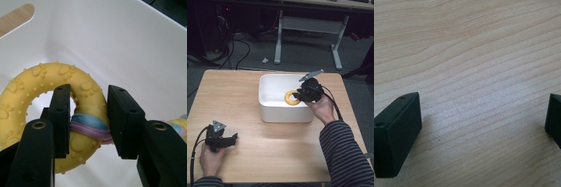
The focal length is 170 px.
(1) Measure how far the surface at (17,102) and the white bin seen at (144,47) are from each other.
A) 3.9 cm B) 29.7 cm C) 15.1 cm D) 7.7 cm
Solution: C)
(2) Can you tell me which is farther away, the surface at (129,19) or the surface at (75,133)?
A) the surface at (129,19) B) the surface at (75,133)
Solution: A)
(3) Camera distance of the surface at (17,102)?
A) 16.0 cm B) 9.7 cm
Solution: B)
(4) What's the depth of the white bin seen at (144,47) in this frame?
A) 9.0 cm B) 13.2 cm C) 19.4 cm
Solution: C)
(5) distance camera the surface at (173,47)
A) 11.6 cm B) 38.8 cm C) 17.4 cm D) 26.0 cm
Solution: C)
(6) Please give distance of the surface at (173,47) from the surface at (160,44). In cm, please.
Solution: 1.3 cm.
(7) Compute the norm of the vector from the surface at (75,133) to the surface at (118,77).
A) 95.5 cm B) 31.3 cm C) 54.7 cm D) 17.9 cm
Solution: D)
